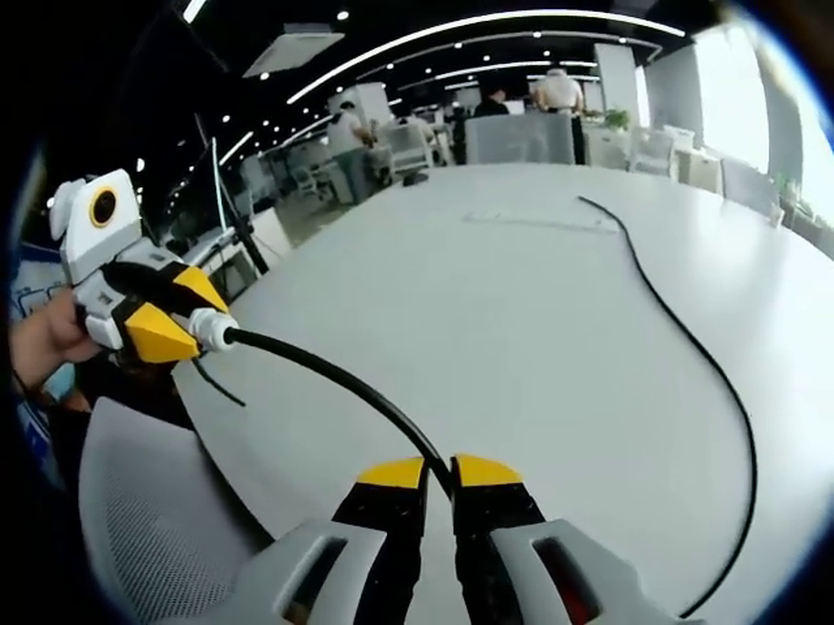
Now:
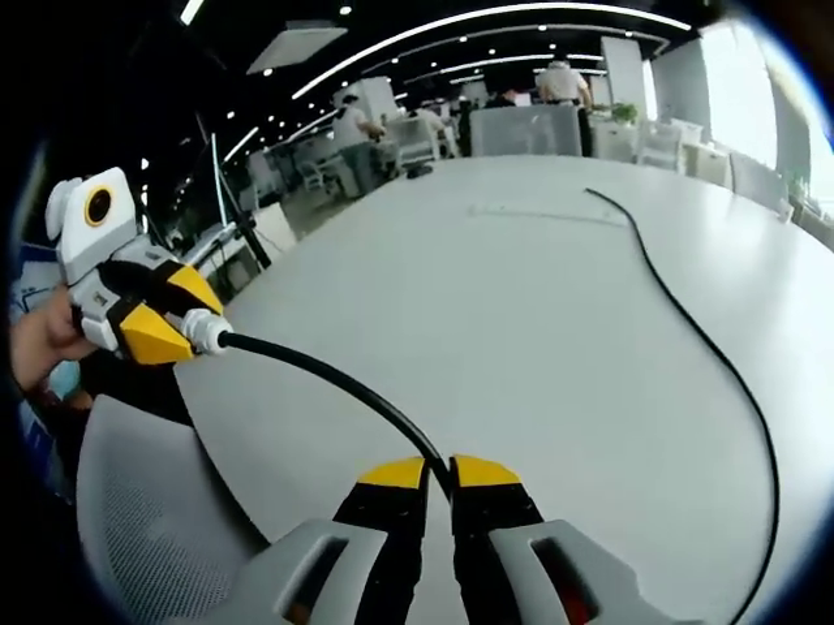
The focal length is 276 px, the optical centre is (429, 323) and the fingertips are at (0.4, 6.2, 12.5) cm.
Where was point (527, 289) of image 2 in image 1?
[523, 295]
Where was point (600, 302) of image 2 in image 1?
[593, 307]
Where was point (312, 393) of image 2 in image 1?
[318, 394]
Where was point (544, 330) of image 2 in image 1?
[540, 333]
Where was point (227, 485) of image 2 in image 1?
[230, 484]
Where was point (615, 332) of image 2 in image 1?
[608, 335]
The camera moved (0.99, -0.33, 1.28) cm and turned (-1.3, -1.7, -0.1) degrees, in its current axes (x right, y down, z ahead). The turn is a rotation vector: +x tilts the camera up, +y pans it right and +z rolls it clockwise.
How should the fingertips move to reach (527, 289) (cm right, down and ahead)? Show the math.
Same point in image 1: (523, 295)
Lens distortion: small
Corrected for the turn = (523, 295) rotated by (1.3, 1.7, 0.1) degrees = (533, 288)
Parallax in x = 533 - 527 = 6 px, too small to triangulate
Depth ≈ 30.3 cm
Right of the camera ≈ 11.3 cm
Down from the camera ≈ -3.9 cm
Offset = (right, down, depth) - fingertips = (11.3, -3.9, 30.3) - (0.4, 6.2, 12.5) = (10.9, -10.1, 17.8) cm
Is that point where the fingertips would close? no
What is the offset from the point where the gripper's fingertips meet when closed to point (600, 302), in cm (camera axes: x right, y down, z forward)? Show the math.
Same point in image 1: (593, 307)
Lens distortion: too large to triangulate
Depth ≈ 25.7 cm
Right of the camera ≈ 18.4 cm
Down from the camera ≈ -2.2 cm
Offset = (right, down, depth) - fingertips = (18.4, -2.2, 25.7) - (0.4, 6.2, 12.5) = (18.0, -8.4, 13.2) cm
Is that point where the fingertips would close? no
